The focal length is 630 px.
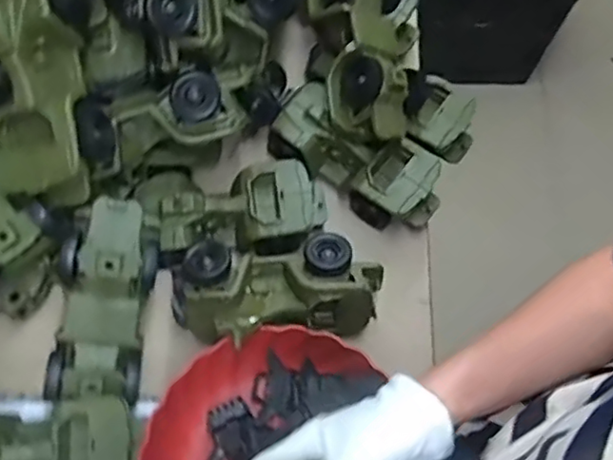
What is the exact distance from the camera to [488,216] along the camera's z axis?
169.9 cm

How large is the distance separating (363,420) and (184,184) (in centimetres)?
32.3

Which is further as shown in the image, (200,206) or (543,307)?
(200,206)

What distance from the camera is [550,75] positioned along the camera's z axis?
1.49 m

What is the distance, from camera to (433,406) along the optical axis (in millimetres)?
396

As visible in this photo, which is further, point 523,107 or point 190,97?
point 523,107

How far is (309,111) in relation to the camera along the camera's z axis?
63.3cm

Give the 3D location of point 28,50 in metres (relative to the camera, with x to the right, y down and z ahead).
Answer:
(-0.215, -0.138, 0.483)

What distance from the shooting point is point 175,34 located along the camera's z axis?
0.53 m

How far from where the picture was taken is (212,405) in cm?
59.4

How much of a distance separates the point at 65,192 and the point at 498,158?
1329 millimetres

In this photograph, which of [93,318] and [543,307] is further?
[93,318]

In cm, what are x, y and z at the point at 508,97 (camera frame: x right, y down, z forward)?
(49.7, -32.6, 153.8)

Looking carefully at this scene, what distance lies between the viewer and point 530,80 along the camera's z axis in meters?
1.50

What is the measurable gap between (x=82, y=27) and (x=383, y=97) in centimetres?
27.8

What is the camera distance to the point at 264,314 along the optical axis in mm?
576

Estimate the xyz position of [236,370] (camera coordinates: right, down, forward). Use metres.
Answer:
(-0.067, 0.135, 0.603)

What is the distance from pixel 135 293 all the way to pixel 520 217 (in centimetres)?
134.5

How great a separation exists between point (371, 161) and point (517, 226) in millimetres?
1177

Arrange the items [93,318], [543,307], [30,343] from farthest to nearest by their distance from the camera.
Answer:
[30,343] > [93,318] > [543,307]

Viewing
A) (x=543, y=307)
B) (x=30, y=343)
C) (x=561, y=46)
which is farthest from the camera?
(x=561, y=46)

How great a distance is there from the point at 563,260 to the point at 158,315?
1.36 metres

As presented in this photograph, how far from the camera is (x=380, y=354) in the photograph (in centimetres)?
64.0
